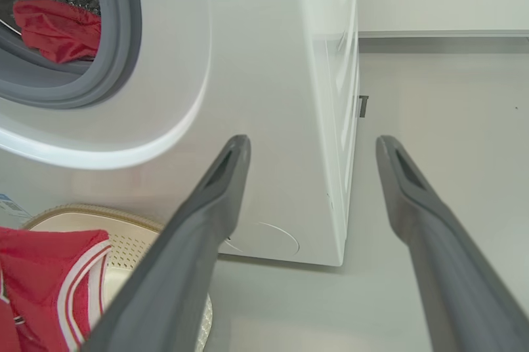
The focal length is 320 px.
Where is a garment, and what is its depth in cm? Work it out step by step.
Location: (60, 28)
Edges: (47, 58), (61, 3)
Span in the image = √((61 − 47)² + (58 − 3)²) = 57 px
Actual span ≈ 6.8 cm
Depth = focal length × actual span / span in the image = 320 × 6.8 / 57 = 38.2 cm
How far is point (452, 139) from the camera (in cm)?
64.2
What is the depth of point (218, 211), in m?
0.08
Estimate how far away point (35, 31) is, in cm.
36.5
